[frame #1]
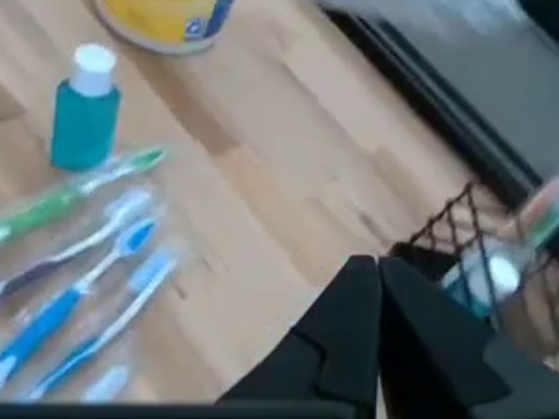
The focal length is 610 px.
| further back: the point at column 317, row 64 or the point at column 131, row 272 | The point at column 317, row 64. |
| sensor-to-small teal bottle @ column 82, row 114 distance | 36.1 centimetres. |
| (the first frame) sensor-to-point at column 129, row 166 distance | 41.4 centimetres. |
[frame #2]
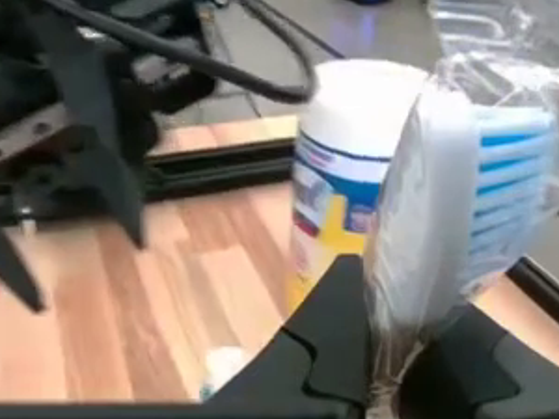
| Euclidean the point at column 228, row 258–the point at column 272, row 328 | 10.5 centimetres. |
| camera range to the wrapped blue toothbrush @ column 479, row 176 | 7.1 centimetres. |
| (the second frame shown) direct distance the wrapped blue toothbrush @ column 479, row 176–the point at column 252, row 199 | 61.9 centimetres. |
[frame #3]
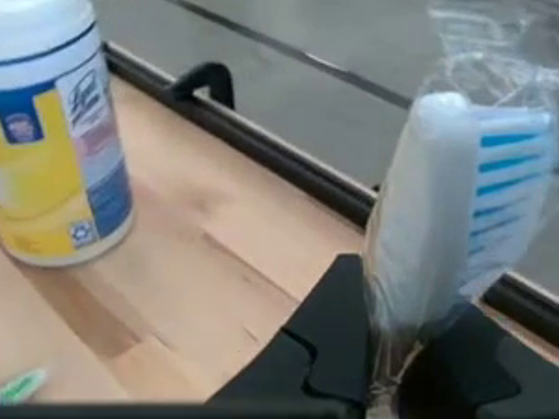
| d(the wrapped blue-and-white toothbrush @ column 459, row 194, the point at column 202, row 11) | 311.7 centimetres. |
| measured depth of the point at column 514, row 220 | 7.7 centimetres. |
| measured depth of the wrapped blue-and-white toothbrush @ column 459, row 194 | 7.2 centimetres. |
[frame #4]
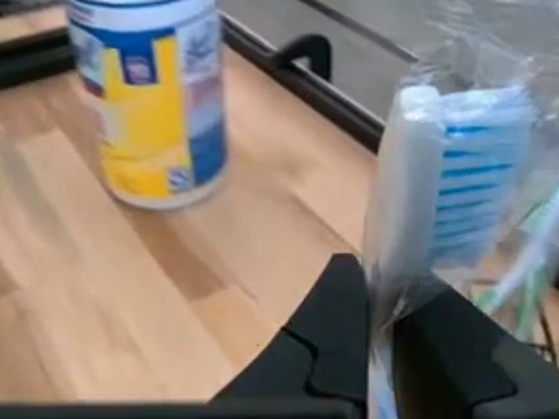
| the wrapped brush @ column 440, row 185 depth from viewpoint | 7.4 centimetres. |
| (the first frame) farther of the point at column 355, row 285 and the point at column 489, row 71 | The point at column 489, row 71. |
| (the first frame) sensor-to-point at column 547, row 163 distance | 212.2 centimetres. |
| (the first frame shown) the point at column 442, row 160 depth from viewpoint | 54.8 centimetres. |
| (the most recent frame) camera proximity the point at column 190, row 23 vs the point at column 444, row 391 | The point at column 444, row 391. |
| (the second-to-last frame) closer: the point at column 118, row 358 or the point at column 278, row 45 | The point at column 118, row 358. |
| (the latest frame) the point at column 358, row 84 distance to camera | 232.9 centimetres. |
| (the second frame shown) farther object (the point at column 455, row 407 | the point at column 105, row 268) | The point at column 105, row 268. |
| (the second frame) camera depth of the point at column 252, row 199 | 68.7 centimetres. |
